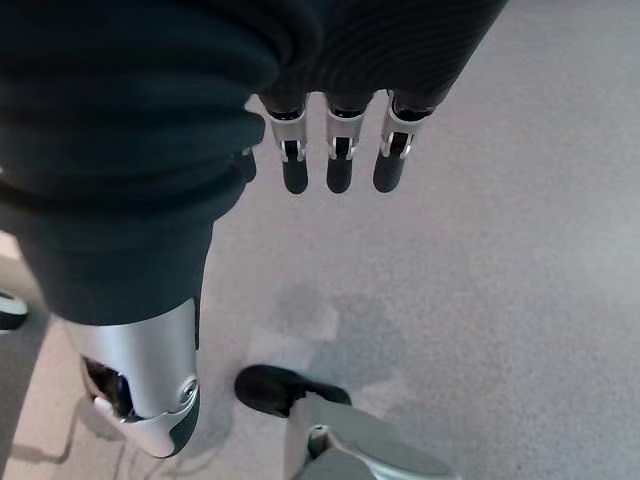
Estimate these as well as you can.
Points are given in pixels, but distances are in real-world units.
How much is the distance from pixel <148, 250> to pixel <142, 336>?
3.3 cm
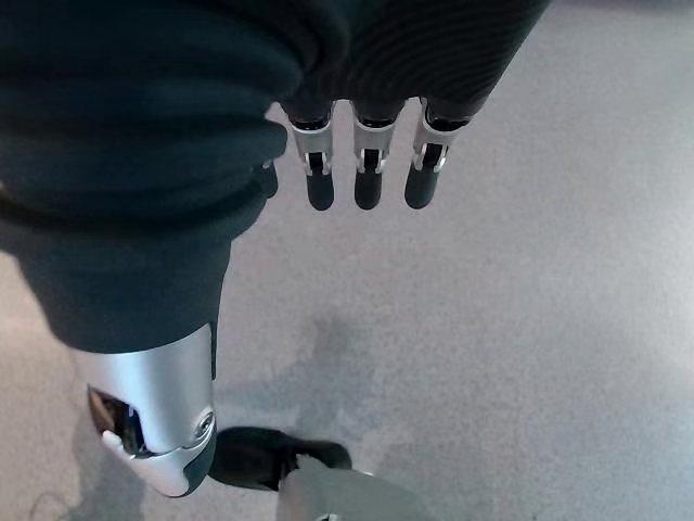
How much is the distance from pixel <171, 253> to pixel <438, 426>?
49.5 cm
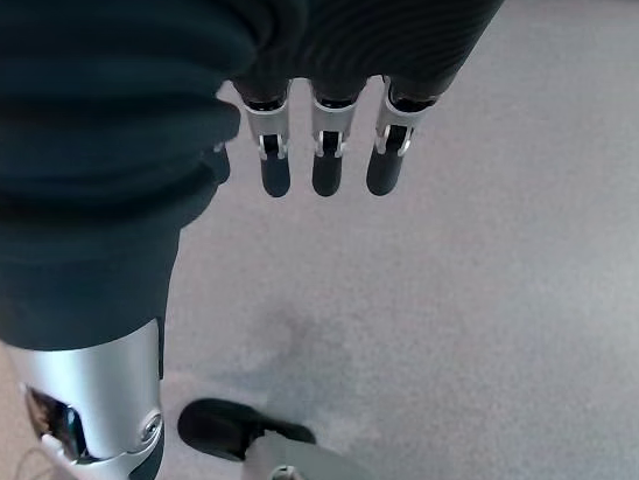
How much is the distance from pixel <313, 384> to pixel <494, 207>?
41.1 cm
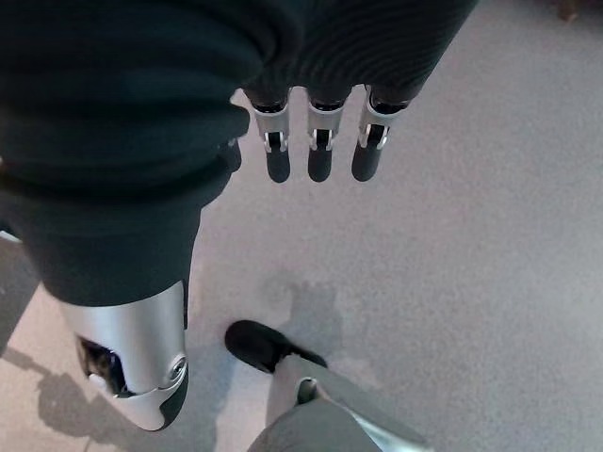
How much is the distance from pixel <26, 330> to pixel <256, 306>?
44.1 cm
